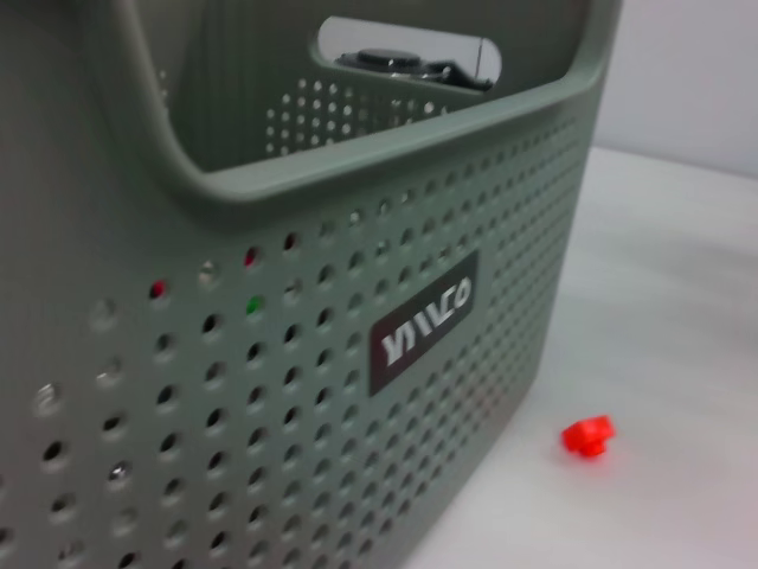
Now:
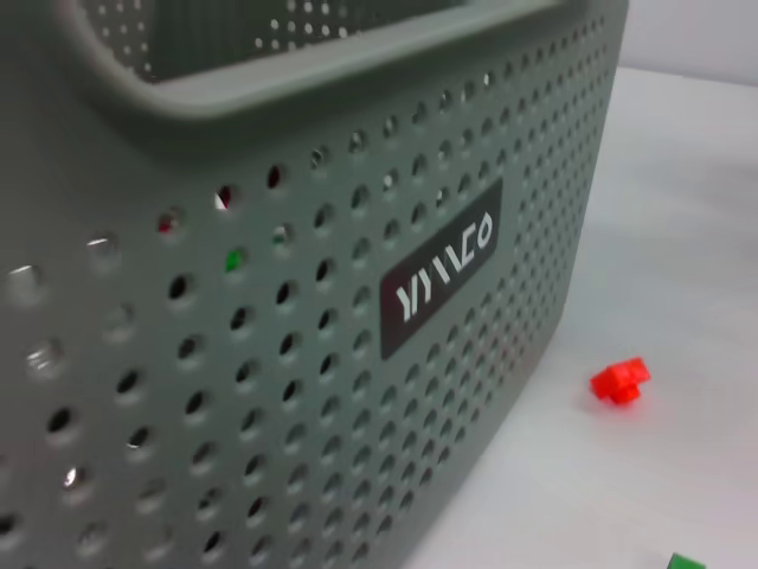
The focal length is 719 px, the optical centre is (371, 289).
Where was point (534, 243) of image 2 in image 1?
[508, 306]
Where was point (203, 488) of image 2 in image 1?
[214, 492]
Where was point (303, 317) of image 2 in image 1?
[305, 354]
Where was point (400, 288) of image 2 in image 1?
[387, 337]
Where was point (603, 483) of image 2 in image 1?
[566, 528]
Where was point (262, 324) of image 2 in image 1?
[271, 357]
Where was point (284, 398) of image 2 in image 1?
[285, 422]
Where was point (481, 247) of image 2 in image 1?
[458, 307]
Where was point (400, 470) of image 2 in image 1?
[381, 497]
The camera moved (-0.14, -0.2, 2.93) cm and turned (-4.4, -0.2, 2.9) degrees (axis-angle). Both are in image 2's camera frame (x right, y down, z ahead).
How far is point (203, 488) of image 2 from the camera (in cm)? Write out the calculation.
Same point in image 1: (214, 492)
Lens distortion: small
Corrected for the turn = (214, 492) rotated by (4.4, 0.2, -2.9) degrees = (228, 441)
Parallax in y = 441 − 488 = -47 px
Pixels from centre = 441 − 289 = 152 px
Depth = (focal length × move down − pixels from centre × move ahead) / parallax = (719 × (-0.2) − 152 × 2.93) / (-47) = (-143.8 − 445.36) / (-47) = -589.16 / (-47) = 12.5 cm
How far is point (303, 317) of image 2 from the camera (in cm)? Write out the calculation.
Same point in image 1: (305, 354)
Lens distortion: small
Corrected for the turn = (305, 354) rotated by (4.4, 0.2, -2.9) degrees = (310, 302)
Parallax in y = 302 − 317 = -15 px
Pixels from centre = 302 − 289 = 13 px
Depth = (focal length × move down − pixels from centre × move ahead) / parallax = (719 × (-0.2) − 13 × 2.93) / (-15) = (-143.8 − 38.09) / (-15) = -181.89 / (-15) = 12.1 cm
